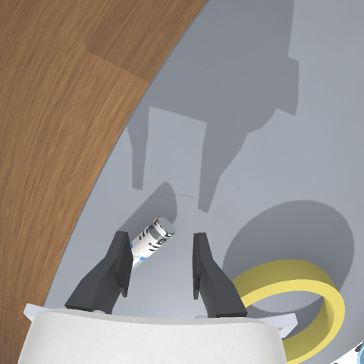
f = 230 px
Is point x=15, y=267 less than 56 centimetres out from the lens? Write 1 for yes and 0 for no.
0
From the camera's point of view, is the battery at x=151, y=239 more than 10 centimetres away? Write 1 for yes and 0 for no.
1
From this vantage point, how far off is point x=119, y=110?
80.4 centimetres.
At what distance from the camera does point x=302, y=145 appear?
12.1 centimetres.
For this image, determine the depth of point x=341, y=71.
10.7 centimetres.
